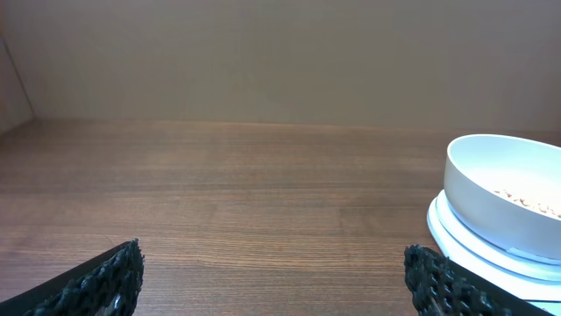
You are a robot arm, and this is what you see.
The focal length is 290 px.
up/down move to align with the white scale @ (529, 277) (tool frame) - Down: 14.2 cm.
the white scale @ (529, 277) lateral displacement relative to the gripper - Right: 23.0 cm.
the white scale @ (529, 277) approach depth from the fingertips - 11.6 cm.
remaining stroke from the gripper tips to the bowl @ (493, 161) - 24.4 cm.
the bowl @ (493, 161) left-right offset relative to the gripper - Right: 26.5 cm.
